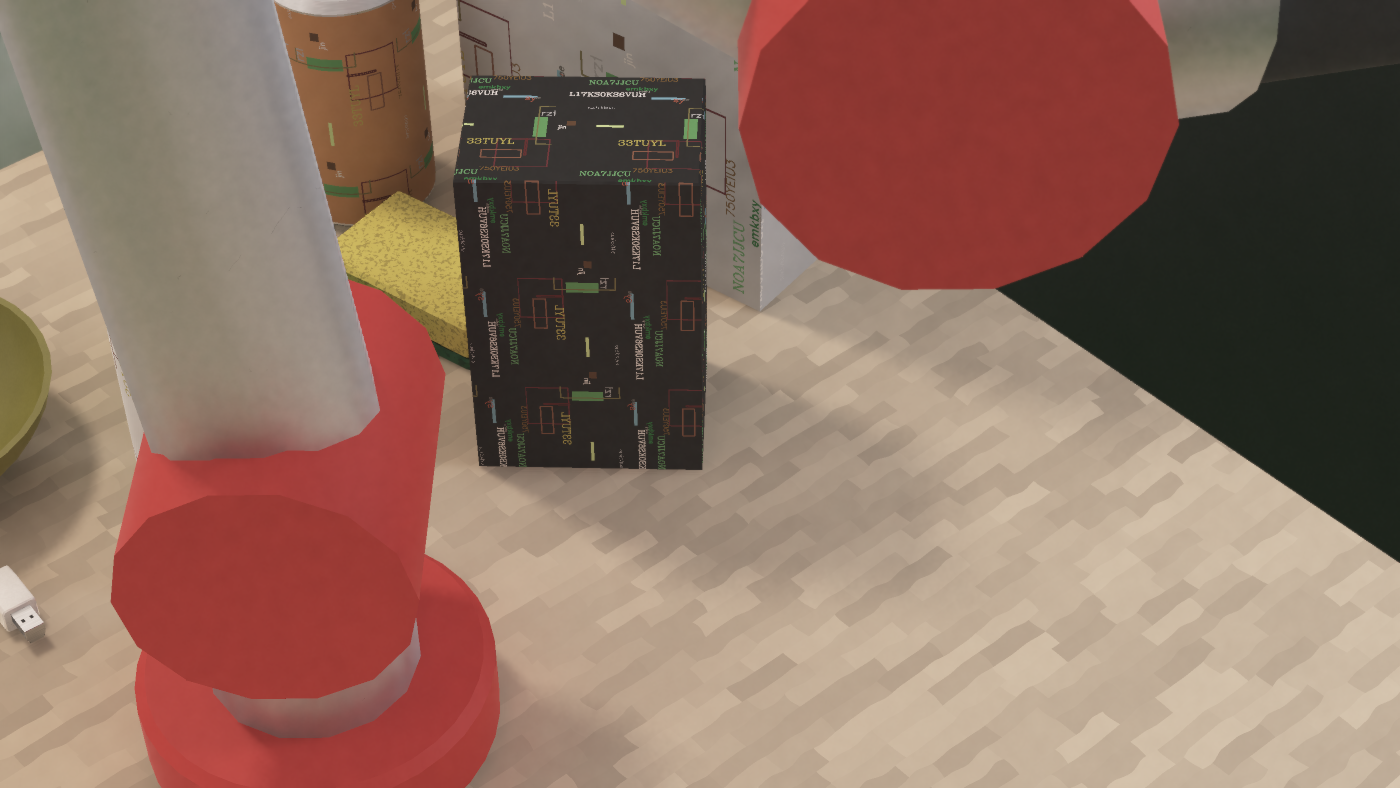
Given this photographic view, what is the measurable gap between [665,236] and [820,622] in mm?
159

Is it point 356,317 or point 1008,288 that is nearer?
point 356,317

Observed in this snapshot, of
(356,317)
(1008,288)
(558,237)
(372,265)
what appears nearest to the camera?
(356,317)

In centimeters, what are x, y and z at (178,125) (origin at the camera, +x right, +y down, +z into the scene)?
(-14.5, -7.4, 69.4)

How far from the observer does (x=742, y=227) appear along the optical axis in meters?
1.06

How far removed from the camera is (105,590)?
97.1 cm

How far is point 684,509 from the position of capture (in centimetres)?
100.2

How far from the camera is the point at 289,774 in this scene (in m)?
0.86

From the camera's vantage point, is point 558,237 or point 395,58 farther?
point 395,58

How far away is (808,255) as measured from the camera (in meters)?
1.10

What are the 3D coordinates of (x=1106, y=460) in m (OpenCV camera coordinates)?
(0.166, 0.027, 1.020)

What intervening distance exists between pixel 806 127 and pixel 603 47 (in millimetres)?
500

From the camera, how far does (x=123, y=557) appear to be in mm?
786

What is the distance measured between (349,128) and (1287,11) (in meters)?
0.58

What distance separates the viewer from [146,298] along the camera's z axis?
736mm

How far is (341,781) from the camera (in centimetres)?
85.9

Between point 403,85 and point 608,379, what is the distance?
0.625 ft
